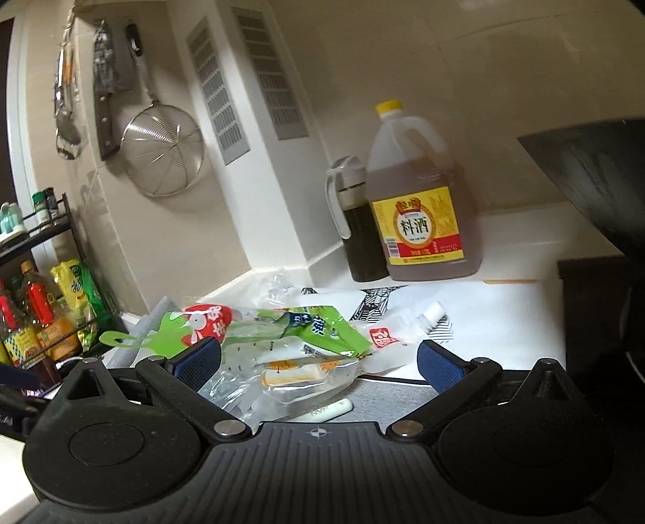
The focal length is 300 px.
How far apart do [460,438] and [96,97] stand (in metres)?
0.584

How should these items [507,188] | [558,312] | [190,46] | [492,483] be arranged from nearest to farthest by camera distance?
1. [492,483]
2. [558,312]
3. [507,188]
4. [190,46]

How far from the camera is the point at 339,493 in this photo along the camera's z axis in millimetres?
40

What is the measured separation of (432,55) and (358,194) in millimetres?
260

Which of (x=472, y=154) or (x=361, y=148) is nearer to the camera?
(x=472, y=154)

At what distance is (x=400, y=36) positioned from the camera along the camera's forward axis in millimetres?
363

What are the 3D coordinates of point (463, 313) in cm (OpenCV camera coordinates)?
(13.2, 4.0, 25.9)

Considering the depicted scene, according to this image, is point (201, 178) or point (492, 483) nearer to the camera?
point (492, 483)

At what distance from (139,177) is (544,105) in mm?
622

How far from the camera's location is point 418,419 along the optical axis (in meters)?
0.061

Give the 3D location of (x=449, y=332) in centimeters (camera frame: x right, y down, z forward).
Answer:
(11.3, 5.5, 24.9)

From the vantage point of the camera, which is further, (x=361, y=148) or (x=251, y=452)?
(x=361, y=148)

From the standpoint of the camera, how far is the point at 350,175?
17.64 inches

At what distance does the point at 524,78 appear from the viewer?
0.291 metres

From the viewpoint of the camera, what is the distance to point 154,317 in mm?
418

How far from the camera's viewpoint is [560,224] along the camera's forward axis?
0.340 m

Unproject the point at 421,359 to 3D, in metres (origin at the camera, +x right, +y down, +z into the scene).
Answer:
(0.044, 0.040, 0.127)

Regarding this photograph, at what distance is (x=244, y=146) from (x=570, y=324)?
1.657 ft

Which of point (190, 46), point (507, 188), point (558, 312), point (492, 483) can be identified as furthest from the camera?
point (190, 46)

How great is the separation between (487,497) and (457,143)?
1.537ft

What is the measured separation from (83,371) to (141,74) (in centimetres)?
56.6

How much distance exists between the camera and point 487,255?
405mm

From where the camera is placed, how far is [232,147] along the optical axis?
0.484 meters
